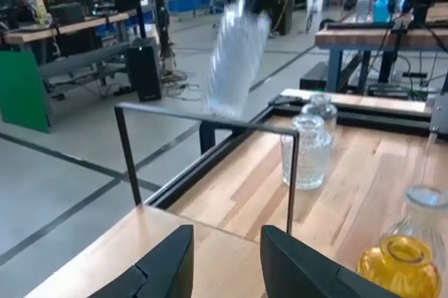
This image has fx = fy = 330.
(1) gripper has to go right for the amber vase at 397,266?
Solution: Yes
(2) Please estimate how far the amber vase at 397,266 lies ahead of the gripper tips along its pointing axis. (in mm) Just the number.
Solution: 115
